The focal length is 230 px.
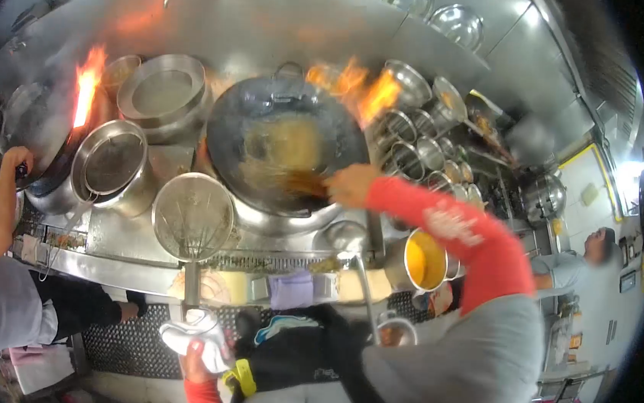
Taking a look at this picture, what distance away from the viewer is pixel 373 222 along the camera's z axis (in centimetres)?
79.6

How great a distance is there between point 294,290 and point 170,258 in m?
0.347

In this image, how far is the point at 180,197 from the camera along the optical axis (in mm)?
562

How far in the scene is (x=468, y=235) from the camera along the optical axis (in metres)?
0.301

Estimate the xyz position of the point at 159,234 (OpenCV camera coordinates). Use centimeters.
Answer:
(-44.1, 9.1, 52.3)

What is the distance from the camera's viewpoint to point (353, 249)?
2.275 ft

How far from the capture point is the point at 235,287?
1.801ft

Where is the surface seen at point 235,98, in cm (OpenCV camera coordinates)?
(-24.0, -29.1, 58.2)

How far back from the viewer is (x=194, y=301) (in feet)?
1.520

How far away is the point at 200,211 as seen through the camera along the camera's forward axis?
0.612 metres

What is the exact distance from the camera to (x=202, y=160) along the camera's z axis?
24.00 inches

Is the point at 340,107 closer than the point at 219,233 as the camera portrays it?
No

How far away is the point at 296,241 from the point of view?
2.404ft

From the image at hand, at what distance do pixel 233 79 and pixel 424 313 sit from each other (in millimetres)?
1923

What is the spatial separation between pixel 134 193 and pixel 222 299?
0.351 m

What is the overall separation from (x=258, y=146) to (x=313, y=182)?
0.648 feet

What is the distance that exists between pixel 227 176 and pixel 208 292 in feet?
0.972

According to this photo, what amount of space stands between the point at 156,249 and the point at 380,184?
592mm

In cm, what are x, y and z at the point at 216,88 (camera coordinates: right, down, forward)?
(-43.3, -47.7, 82.3)

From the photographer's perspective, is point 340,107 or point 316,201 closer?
point 316,201
